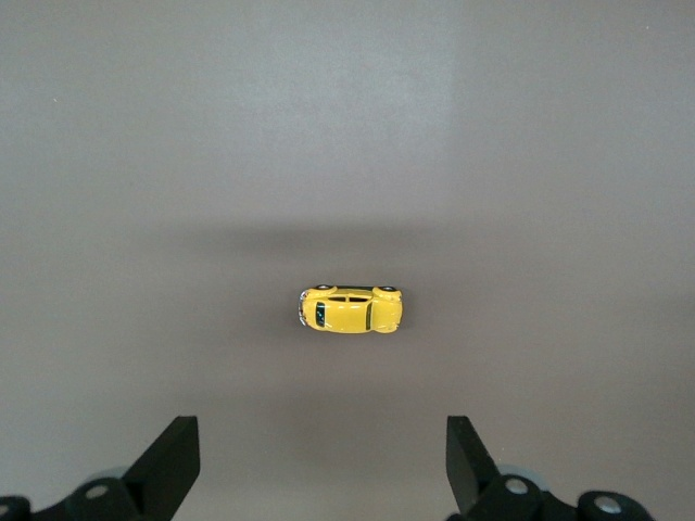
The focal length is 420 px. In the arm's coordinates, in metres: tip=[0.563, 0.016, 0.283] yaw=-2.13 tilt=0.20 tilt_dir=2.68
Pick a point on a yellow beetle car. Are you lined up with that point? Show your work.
Yellow beetle car: at (329, 308)
Spot straight below the gripper: (335, 247)
Gap right in the image ≈ -0.007 m
Gap up in the image ≈ -0.055 m
Image right, in the arm's axes = (cos(yaw), sin(yaw)) = (cos(-2.13), sin(-2.13)) = (-0.531, -0.848)
Image up, in the arm's axes = (-sin(yaw), cos(yaw)) = (0.848, -0.531)
Move = gap right × image right + gap up × image up = -0.007 × (-0.531, -0.848) + (-0.055) × (0.848, -0.531) = (-0.043, 0.035) m
New position = tip + move = (0.563, 0.016) + (-0.043, 0.035) = (0.520, 0.051) m
Distance to move = √((-0.043)² + 0.035²) = 0.055 m
Lined up (within 0.02 m)? 0.055 ≥ 0.02, so no
